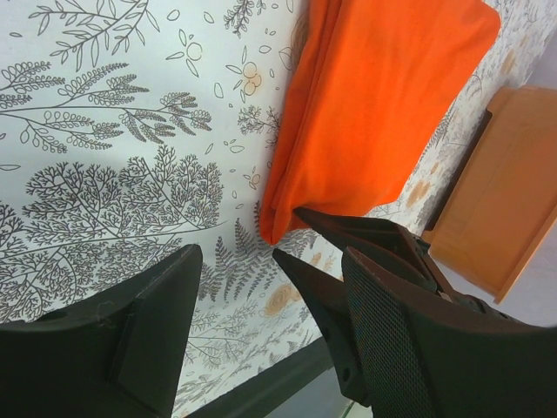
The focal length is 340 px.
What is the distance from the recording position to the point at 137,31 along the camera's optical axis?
13.6 cm

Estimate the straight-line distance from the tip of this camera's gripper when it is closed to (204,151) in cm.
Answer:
7.4

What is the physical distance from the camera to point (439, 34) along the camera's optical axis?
10.42 inches

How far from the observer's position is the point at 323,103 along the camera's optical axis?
205 millimetres

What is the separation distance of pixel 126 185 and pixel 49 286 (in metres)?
0.059

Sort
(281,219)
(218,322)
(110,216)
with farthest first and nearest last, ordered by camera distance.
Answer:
(218,322) > (281,219) > (110,216)

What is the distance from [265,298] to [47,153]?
0.232 meters

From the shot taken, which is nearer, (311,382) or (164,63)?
(164,63)

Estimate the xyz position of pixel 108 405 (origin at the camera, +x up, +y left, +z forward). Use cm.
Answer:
(-4.1, 3.5, 7.2)

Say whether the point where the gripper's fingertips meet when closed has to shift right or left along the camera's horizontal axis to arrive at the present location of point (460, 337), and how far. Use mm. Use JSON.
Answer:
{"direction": "right", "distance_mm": 32}

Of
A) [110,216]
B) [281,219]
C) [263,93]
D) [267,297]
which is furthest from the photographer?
[267,297]

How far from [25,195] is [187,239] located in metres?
0.093

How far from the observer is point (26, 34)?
11.2 centimetres

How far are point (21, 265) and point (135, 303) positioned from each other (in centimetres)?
9.8

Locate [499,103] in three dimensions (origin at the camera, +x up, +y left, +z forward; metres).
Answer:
(0.182, -0.382, 0.565)

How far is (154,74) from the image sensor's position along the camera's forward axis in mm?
149

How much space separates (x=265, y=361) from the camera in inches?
15.70

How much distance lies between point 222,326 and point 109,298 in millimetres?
217

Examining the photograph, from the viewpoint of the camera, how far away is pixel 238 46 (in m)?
0.173

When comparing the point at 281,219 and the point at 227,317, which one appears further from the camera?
the point at 227,317

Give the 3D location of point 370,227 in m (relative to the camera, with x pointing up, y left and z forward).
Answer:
(-0.012, -0.075, 0.259)

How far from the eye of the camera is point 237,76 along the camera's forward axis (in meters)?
0.181

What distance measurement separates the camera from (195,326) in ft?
0.857

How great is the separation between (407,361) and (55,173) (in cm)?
14.4

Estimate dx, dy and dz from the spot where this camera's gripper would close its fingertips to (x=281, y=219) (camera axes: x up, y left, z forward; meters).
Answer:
(0.012, -0.008, 0.093)

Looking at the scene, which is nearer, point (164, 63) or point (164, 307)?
point (164, 307)

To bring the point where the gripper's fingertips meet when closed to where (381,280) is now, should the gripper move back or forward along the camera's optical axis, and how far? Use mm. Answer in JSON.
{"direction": "back", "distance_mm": 48}
